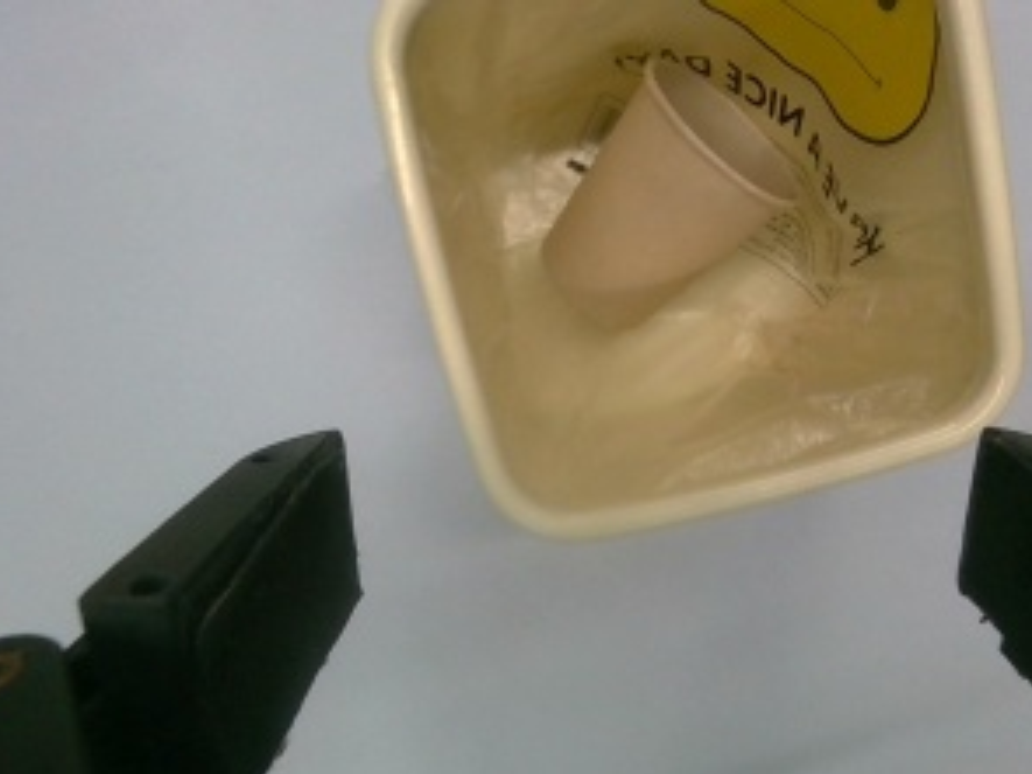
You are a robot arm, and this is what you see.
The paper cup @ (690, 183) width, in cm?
5.4 cm
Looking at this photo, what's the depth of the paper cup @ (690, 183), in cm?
24.9 cm
